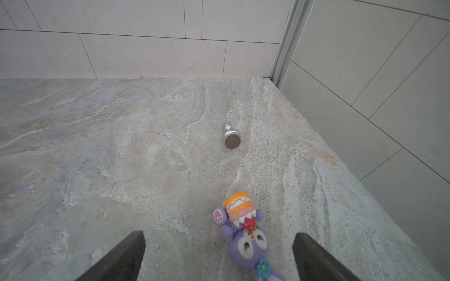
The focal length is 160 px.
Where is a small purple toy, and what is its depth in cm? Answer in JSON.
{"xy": [238, 218], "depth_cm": 13.7}
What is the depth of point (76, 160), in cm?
21.1
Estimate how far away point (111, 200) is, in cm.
18.1
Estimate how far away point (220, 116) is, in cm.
30.0
